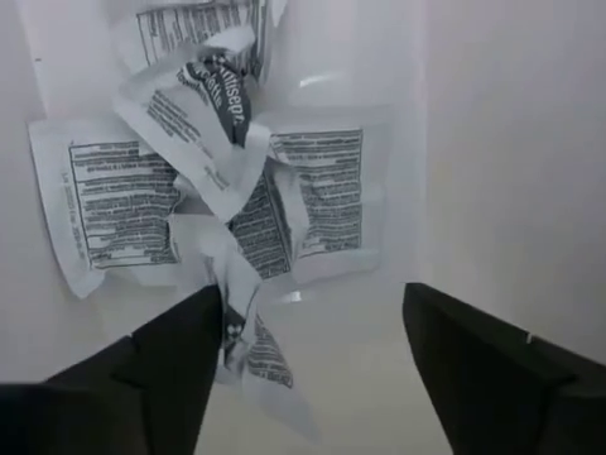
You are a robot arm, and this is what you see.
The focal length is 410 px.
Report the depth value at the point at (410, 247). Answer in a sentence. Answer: It's about 150 millimetres away.
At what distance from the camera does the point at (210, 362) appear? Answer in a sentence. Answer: The camera is 90 millimetres from the point at (210, 362).
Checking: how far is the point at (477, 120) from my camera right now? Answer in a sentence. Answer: I'd say 140 millimetres.
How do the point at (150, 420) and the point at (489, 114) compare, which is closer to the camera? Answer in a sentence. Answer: The nearer one is the point at (150, 420).
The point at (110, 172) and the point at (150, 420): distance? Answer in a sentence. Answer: I'd say 89 millimetres.
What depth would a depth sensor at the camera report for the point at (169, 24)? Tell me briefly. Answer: Looks like 116 millimetres.
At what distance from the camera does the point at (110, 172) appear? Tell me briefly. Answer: Somewhere near 125 millimetres.
